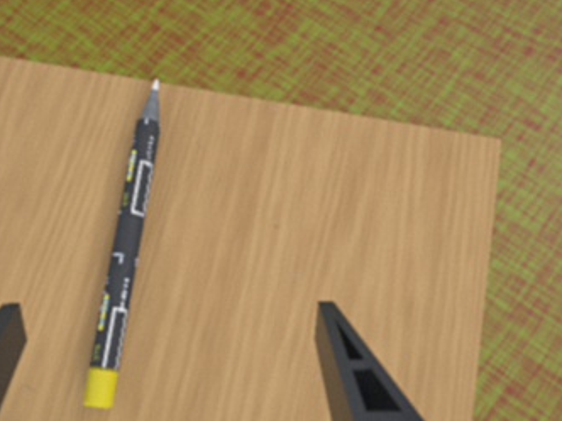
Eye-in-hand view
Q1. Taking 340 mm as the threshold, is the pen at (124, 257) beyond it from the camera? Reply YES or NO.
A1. NO.

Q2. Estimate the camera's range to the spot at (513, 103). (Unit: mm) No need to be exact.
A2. 229 mm.

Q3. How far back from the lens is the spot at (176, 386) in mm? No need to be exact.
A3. 191 mm.

